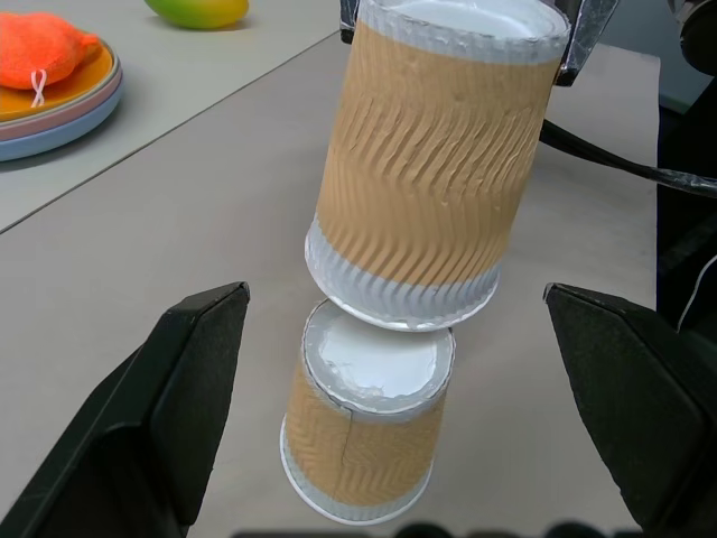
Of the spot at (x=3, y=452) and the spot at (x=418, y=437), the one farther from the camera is the spot at (x=3, y=452).
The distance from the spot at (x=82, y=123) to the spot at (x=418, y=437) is 13.0 inches.
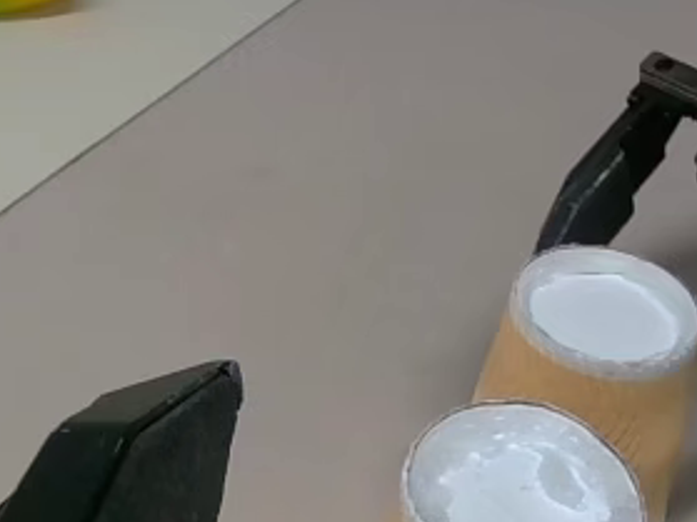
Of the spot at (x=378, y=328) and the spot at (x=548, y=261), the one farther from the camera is the spot at (x=378, y=328).
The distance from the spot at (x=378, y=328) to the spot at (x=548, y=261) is 4.5 inches.
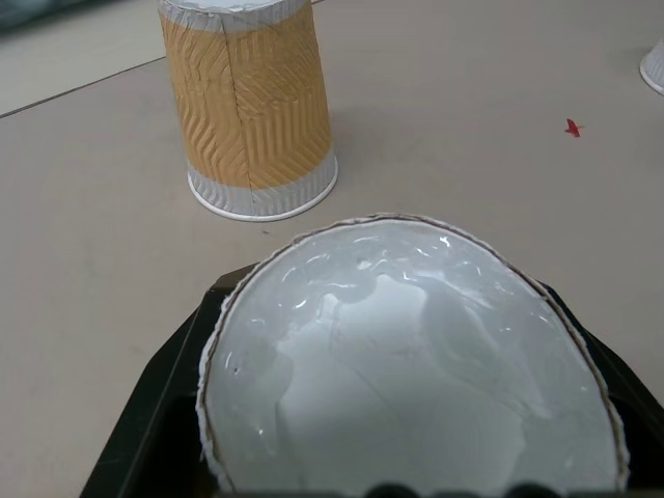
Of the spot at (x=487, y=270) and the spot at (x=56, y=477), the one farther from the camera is the spot at (x=56, y=477).
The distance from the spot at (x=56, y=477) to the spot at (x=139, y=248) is 3.4 inches.
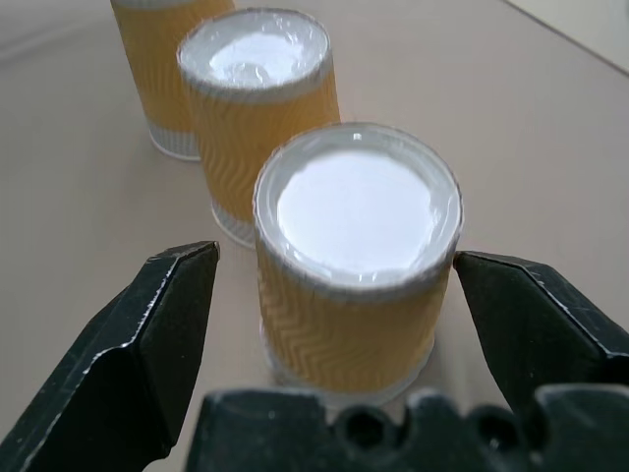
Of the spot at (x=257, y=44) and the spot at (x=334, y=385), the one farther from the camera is the spot at (x=257, y=44).
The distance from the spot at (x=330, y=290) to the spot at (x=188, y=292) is 1.3 inches.
